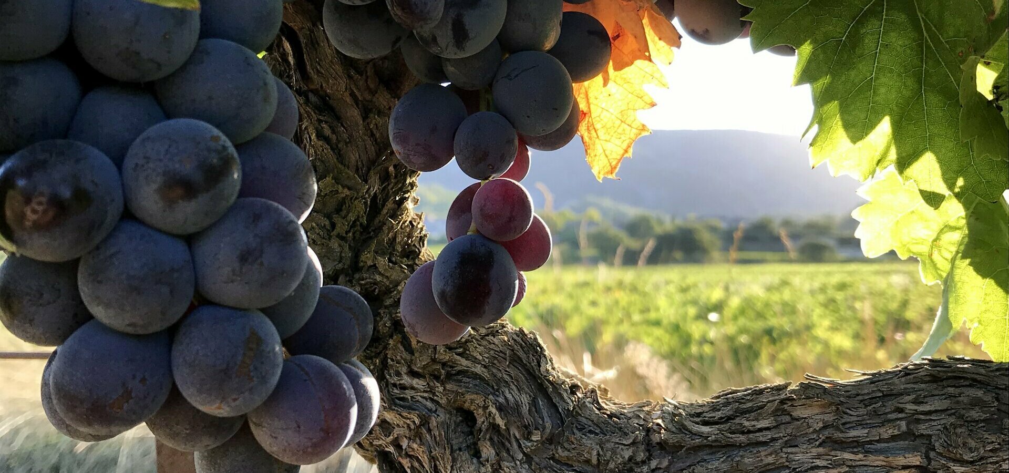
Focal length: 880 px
Q1. At what distance from the camera does the single grape at (222, 90) appear? No need to be exact.
A1. 12 cm

